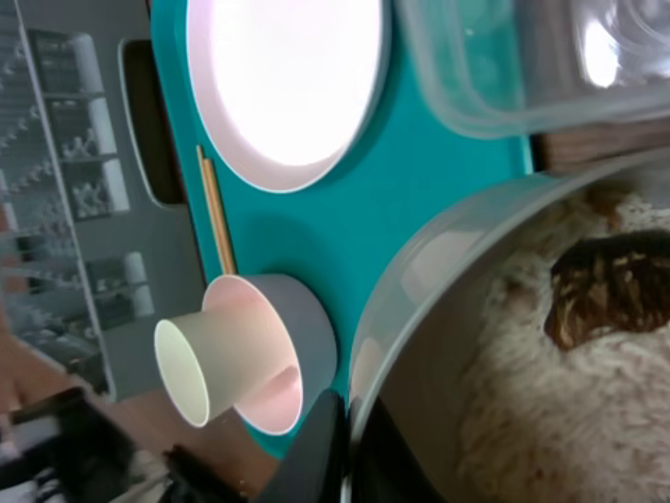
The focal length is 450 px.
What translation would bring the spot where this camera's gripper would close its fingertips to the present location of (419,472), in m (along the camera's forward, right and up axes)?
(-0.033, 0.009, 0.004)

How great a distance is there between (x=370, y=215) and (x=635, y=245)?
17.7 centimetres

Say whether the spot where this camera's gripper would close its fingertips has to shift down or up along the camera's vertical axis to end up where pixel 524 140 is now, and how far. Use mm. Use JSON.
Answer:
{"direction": "up", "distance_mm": 83}

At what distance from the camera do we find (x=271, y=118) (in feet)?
1.017

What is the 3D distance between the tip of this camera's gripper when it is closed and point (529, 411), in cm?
5.3

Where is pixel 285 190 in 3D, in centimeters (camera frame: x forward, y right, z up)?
(29.6, -3.2, 3.9)

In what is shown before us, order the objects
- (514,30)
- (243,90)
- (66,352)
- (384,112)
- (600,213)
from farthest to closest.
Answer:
(66,352) > (243,90) > (384,112) > (514,30) > (600,213)

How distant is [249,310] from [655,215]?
26.7 centimetres

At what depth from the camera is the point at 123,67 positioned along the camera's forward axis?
40.2cm

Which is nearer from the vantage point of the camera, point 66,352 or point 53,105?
point 53,105

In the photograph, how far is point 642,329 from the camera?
110 millimetres

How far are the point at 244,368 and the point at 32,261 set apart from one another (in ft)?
2.057

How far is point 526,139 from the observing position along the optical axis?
0.193m

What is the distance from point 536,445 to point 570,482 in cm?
1.2

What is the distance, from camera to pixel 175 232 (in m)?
0.434

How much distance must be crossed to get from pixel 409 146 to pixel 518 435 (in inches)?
6.58

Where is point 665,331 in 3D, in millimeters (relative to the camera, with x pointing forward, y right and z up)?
(108, 81, -20)

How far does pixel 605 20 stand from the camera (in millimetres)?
166

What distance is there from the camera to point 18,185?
678 mm

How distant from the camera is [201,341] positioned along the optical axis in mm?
293

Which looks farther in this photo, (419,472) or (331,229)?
(331,229)

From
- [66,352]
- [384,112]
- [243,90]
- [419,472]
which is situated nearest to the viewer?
[419,472]

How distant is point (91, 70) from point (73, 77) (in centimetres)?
1.6

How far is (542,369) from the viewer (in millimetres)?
116

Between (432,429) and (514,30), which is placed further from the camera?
(514,30)

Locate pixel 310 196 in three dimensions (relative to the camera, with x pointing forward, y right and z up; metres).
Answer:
(0.311, -0.016, 0.038)

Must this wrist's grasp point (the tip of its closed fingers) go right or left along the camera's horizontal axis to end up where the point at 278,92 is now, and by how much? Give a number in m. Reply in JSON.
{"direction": "left", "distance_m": 0.040}
